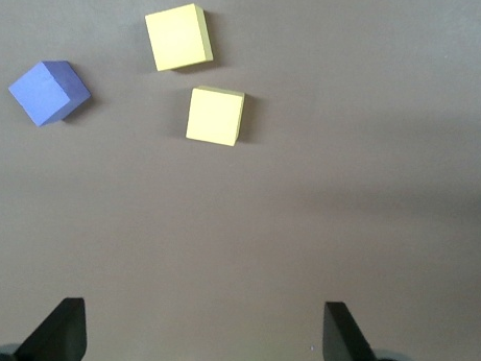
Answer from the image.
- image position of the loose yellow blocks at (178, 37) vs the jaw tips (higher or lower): higher
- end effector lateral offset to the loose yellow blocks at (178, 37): left: 50 millimetres
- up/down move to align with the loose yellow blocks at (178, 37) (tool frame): up: 187 millimetres
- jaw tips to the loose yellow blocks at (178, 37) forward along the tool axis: 317 millimetres
